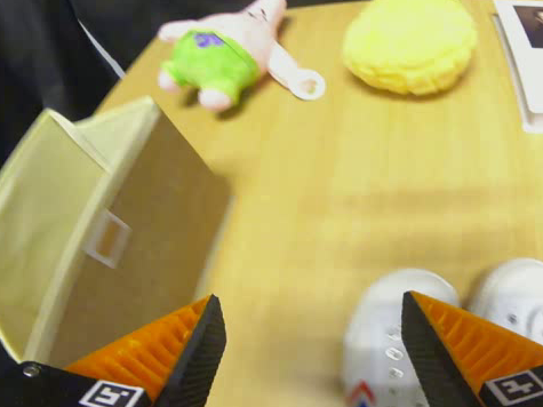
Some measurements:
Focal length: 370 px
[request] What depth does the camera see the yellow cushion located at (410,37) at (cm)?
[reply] 34.4 centimetres.
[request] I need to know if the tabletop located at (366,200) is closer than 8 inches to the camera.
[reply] nope
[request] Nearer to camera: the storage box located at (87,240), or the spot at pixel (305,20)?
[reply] Closer: the storage box located at (87,240)
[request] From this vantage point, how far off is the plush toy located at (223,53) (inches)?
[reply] Looks like 17.4 inches.
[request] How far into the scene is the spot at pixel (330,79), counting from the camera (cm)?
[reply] It's about 47.4 centimetres away.
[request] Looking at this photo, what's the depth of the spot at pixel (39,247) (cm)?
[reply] I'd say 36.0 centimetres.
